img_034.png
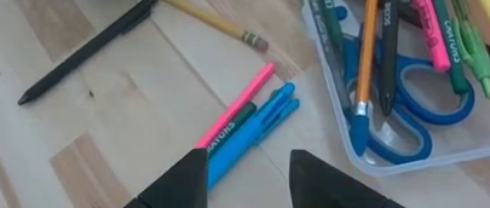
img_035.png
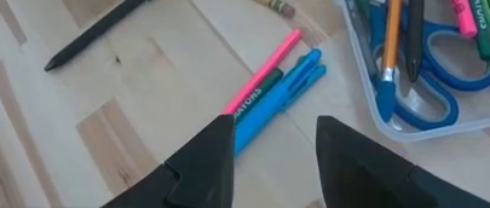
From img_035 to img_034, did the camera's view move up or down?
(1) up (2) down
(1)
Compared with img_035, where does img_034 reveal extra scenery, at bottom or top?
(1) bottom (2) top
(2)
